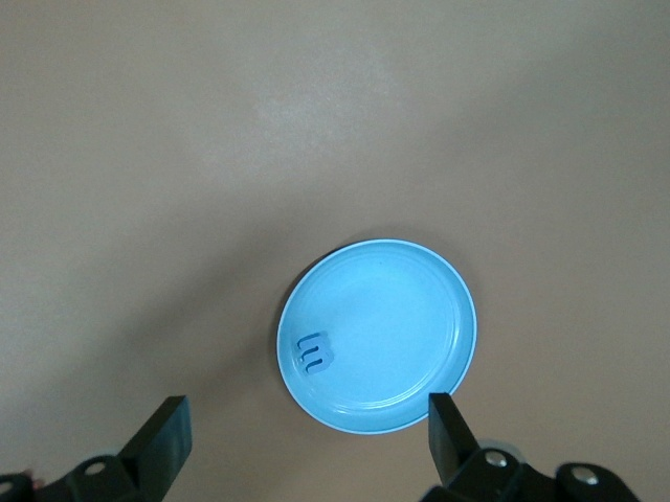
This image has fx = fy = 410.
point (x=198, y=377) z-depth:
38.8 cm
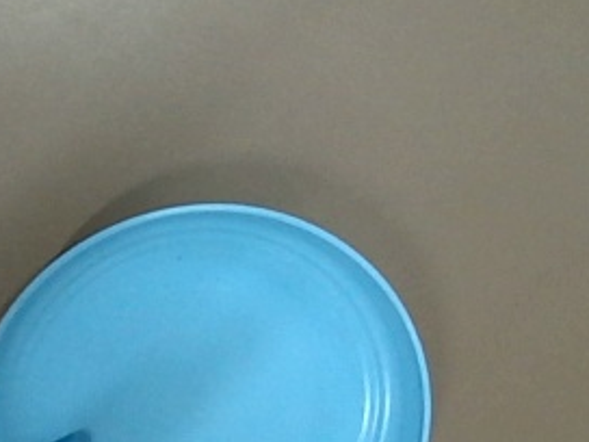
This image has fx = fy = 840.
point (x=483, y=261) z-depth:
39.6 cm
